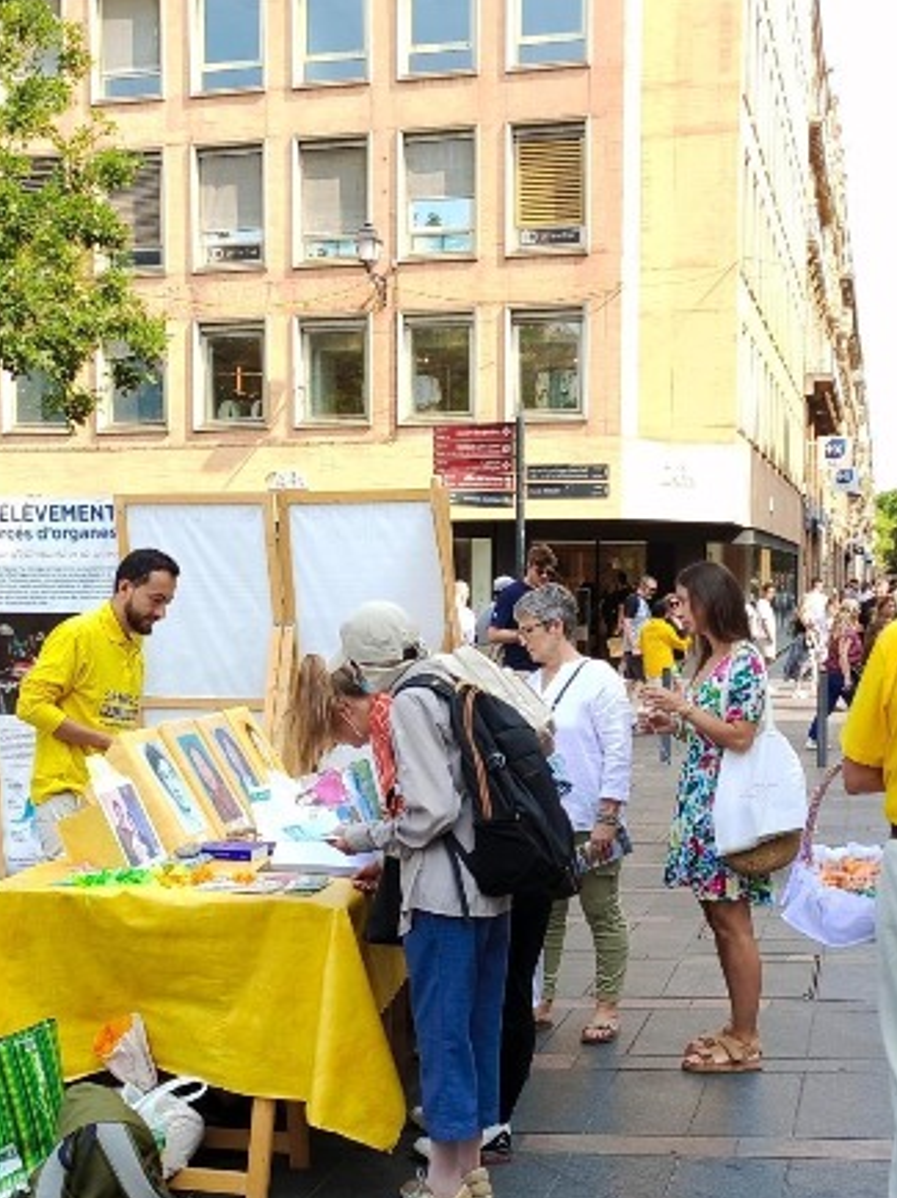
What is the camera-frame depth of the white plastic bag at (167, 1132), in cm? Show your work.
Edges: (166, 1081), (166, 1178)
Actual size across the view ≈ 27.3 cm
Apparent size = 1178 - 1081 = 97 px
Focal length ≈ 1830 px
Depth = focal length · actual size / apparent size = 1830 · 27.3 / 97 = 515.0 cm
